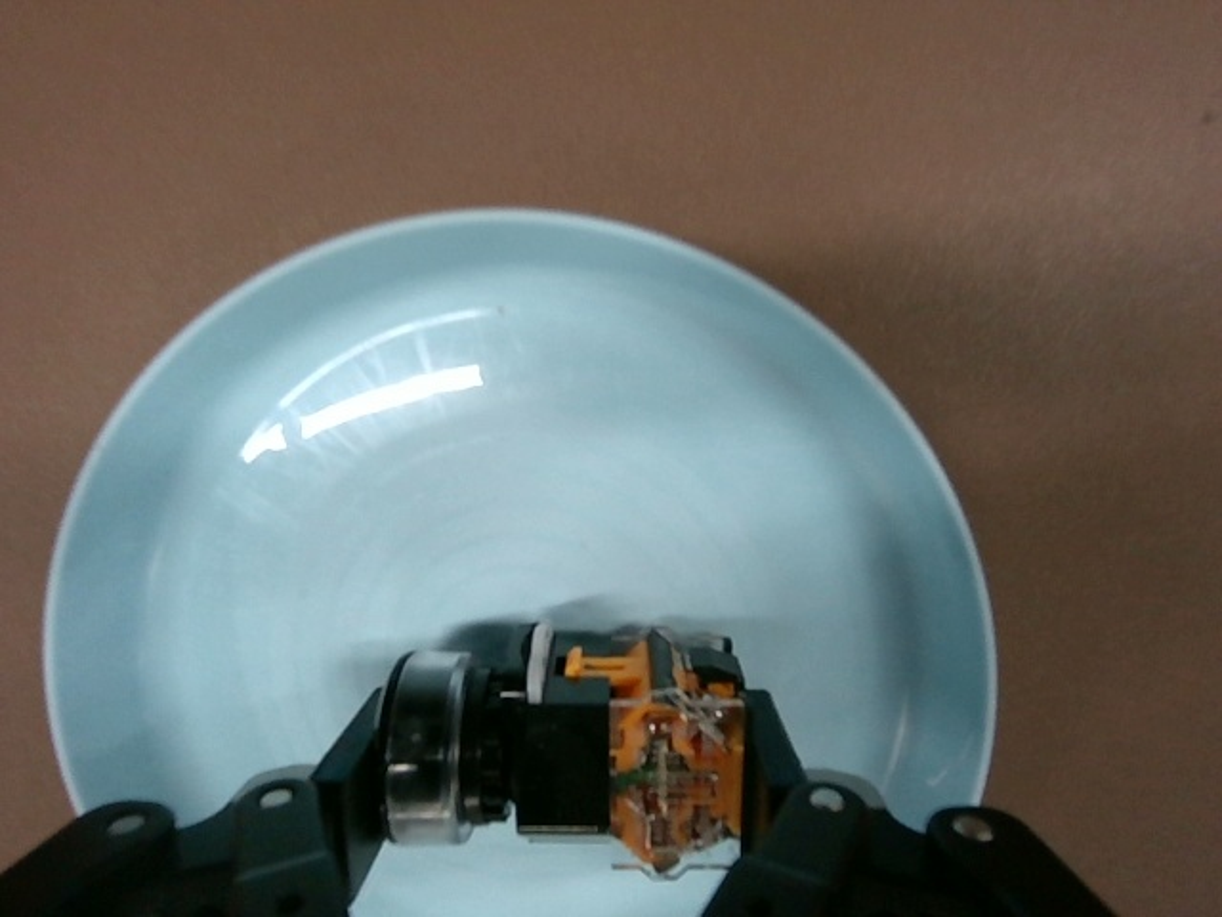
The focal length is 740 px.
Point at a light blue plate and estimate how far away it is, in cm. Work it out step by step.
Location: (447, 421)
Edge pixels: (68, 515), (961, 518)
Apparent size = √((961 - 68)² + (518 - 515)²) = 893 px
True size ≈ 17.1 cm
Distance = focal length · true size / apparent size = 740 · 17.1 / 893 = 14.2 cm
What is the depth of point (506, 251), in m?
0.138
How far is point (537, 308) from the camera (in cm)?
14.3
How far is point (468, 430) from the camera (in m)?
0.150
